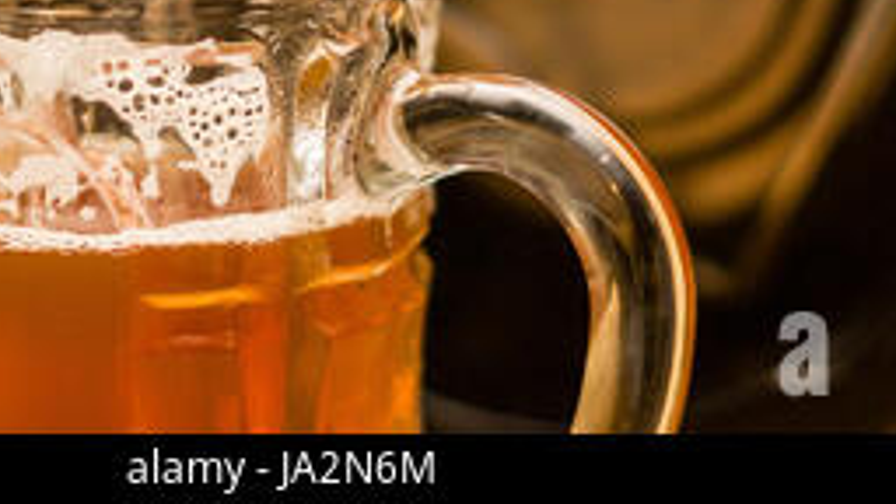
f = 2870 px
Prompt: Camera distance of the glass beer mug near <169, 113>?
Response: 426 millimeters

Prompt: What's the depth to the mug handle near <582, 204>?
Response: 416 millimeters

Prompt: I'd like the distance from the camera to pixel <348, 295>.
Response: 440 millimeters

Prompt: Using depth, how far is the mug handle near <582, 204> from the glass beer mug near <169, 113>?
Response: 62 millimeters

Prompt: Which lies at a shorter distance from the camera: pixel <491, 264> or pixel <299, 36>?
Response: Pixel <299, 36>

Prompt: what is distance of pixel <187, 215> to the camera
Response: 426 millimeters

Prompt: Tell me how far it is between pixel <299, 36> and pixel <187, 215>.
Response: 31 millimeters

